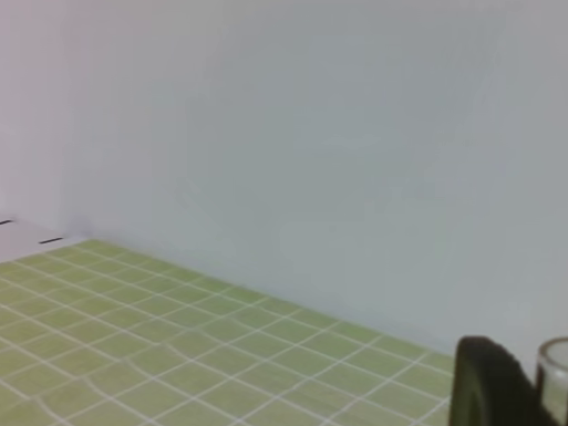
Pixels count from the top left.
[request] Estimate the distance from the camera to the point at (x=363, y=309).
[a] 996 millimeters
[b] 623 millimeters
[c] 1594 millimeters
[reply] b
[request] How far back from the lens is the point at (x=208, y=91)?
[a] 704 millimeters
[b] 339 millimeters
[c] 163 millimeters
[reply] a
[request] If I'm looking through this camera, how far away is the point at (x=295, y=208)?
[a] 1233 millimeters
[b] 657 millimeters
[reply] b
[request] Estimate depth: the point at (x=172, y=273).
[a] 1188 millimeters
[b] 1856 millimeters
[c] 761 millimeters
[reply] c
[request] What distance is there between the point at (x=363, y=309) and the point at (x=68, y=184)?
[a] 494 millimeters
[b] 974 millimeters
[c] 1919 millimeters
[d] 251 millimeters
[reply] a
[request] What's the length of the vector from the point at (x=208, y=91) to the point at (x=192, y=174)?
[a] 54 millimeters
[b] 97 millimeters
[reply] b
[request] Is it more than 600 millimeters from the camera to the point at (x=192, y=174)?
[a] Yes
[b] No
[reply] a
[request] The point at (x=68, y=184) is how far from the camera?
[a] 925 millimeters
[b] 2268 millimeters
[c] 1449 millimeters
[reply] a
